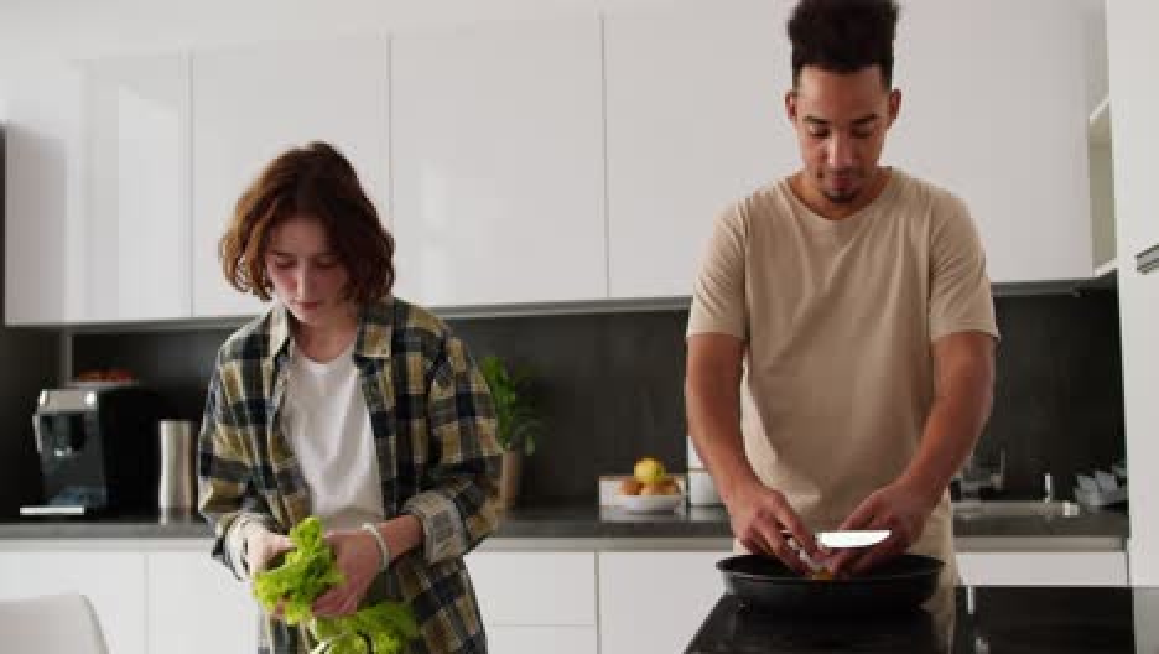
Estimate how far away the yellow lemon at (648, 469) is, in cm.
321.1
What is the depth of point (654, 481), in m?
3.178
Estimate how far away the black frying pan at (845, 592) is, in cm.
127.4
